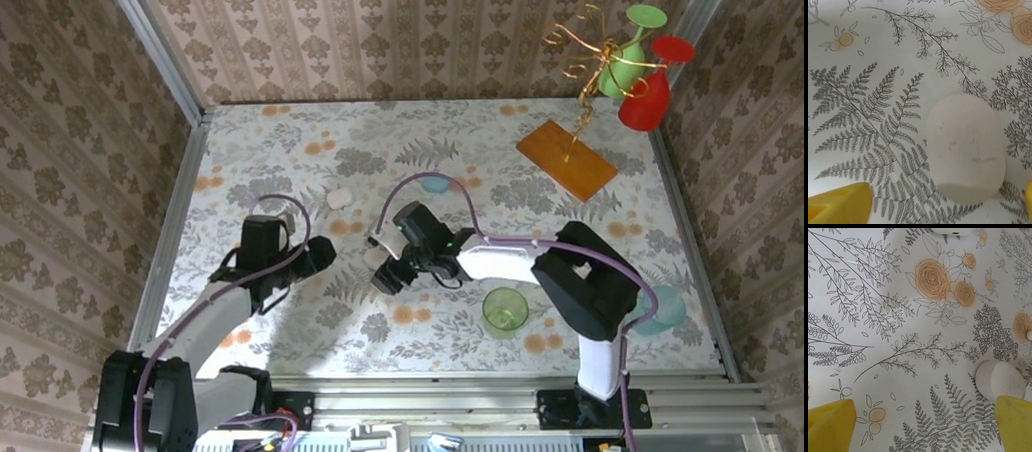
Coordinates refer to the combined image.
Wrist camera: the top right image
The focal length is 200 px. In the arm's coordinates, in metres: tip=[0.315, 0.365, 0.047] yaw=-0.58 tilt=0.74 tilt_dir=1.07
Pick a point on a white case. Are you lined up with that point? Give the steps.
White case: pixel (965, 146)
Going straight down, the gripper lands at: (952, 187)
Gap right in the image: about 0.009 m
Gap up in the image: about 0.025 m
Image right, in the arm's axes = (cos(yaw), sin(yaw)) = (cos(-0.58), sin(-0.58)) = (0.836, -0.548)
Image up, in the arm's axes = (-sin(yaw), cos(yaw)) = (0.548, 0.836)
Move = gap right * image right + gap up * image up = 0.009 * (0.836, -0.548) + 0.025 * (0.548, 0.836) = (0.021, 0.016) m
Goal = tip + move = (0.315, 0.365) + (0.021, 0.016) = (0.336, 0.381) m
Length of the move = sqrt(0.021^2 + 0.016^2) = 0.026 m
Lined up (within 0.02 m)? 0.026 >= 0.02, so no
